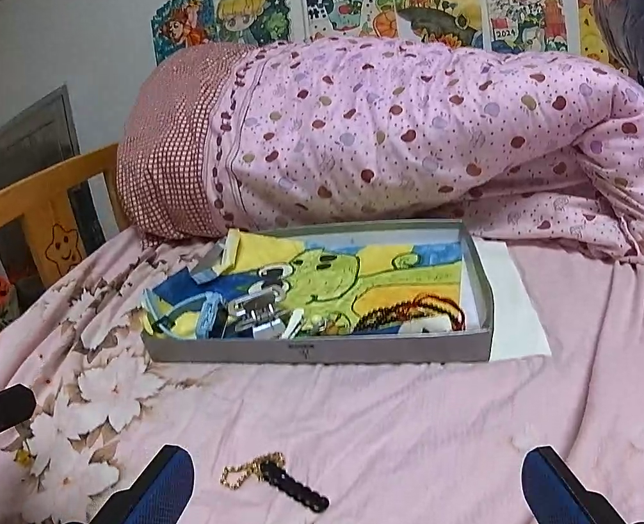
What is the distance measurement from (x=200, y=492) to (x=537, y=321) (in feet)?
1.099

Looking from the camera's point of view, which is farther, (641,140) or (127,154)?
(127,154)

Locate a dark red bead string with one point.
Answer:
(415, 307)

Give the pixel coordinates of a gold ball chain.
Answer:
(278, 480)

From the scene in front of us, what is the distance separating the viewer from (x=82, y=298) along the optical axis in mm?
548

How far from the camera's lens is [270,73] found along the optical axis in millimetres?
606

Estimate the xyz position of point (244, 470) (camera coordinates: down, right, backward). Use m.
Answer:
(0.143, -0.058, -0.245)

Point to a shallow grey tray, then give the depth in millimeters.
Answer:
(313,350), 332 millimeters

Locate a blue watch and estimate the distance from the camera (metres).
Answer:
[207,311], 0.373 metres

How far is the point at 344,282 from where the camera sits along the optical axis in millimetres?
462

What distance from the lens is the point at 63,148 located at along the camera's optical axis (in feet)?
4.488

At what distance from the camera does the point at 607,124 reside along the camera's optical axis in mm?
376

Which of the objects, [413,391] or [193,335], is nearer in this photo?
[413,391]

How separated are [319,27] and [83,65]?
936 mm

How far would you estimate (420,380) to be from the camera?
0.982 feet

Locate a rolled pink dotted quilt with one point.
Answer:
(396, 141)

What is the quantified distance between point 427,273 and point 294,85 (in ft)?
1.188

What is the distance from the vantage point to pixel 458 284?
421 millimetres

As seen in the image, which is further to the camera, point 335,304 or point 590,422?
point 335,304

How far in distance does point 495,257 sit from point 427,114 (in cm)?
20.2

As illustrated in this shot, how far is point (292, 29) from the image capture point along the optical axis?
108.6cm

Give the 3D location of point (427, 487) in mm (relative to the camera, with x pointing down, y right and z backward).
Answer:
(137, 64, -208)
